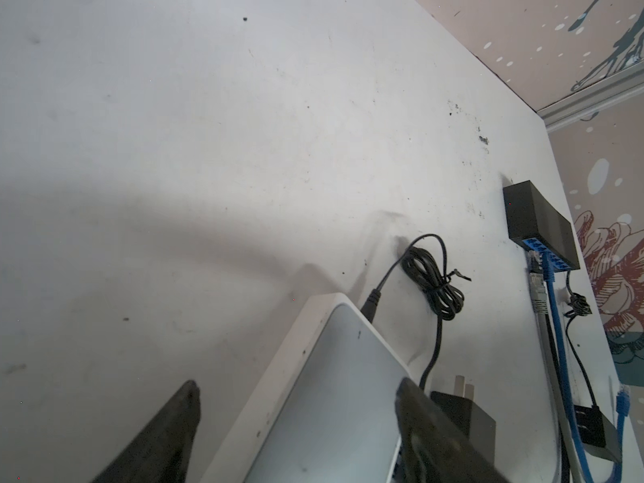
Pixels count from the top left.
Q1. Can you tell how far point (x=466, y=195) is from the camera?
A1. 29.7 centimeters.

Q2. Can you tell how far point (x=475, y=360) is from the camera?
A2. 23.8 centimeters.

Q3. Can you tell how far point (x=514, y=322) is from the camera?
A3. 30.2 centimeters.

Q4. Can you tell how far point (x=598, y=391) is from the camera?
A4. 42.3 centimeters.

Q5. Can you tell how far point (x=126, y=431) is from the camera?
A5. 8.9 centimeters.

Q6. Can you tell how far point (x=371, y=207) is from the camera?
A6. 19.6 centimeters.

